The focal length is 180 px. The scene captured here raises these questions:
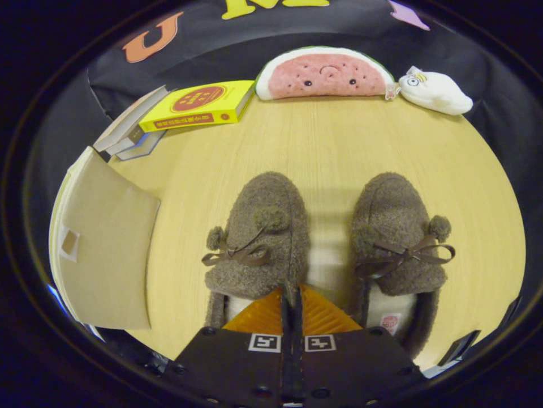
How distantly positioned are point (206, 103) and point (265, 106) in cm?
13.5

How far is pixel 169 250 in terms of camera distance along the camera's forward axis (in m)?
0.228

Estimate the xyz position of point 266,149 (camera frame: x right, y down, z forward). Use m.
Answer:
(-0.011, -0.100, 0.281)

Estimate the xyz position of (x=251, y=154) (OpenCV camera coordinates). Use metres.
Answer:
(-0.033, -0.089, 0.282)

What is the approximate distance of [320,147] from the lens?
0.259 metres

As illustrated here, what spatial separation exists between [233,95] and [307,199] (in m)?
0.325

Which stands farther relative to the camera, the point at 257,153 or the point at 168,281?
the point at 257,153

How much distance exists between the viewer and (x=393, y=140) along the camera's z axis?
23.6cm

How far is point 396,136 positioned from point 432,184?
118 millimetres

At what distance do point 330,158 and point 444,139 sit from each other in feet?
0.866

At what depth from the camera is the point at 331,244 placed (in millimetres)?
185

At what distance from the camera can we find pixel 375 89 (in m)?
0.267

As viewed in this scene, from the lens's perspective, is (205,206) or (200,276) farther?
(205,206)

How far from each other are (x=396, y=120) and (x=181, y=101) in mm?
495

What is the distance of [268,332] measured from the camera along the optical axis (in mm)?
75

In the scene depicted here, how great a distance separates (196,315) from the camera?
0.171 meters

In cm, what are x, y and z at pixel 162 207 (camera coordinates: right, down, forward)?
(-19.0, 0.6, 27.5)

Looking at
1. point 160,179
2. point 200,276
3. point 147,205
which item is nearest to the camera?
point 200,276

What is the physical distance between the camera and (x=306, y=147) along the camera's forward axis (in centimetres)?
26.5

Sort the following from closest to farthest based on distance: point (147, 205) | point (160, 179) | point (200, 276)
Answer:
point (200, 276) → point (147, 205) → point (160, 179)

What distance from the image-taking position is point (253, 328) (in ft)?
0.256

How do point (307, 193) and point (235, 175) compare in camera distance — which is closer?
point (307, 193)

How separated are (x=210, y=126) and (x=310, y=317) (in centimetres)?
41.8
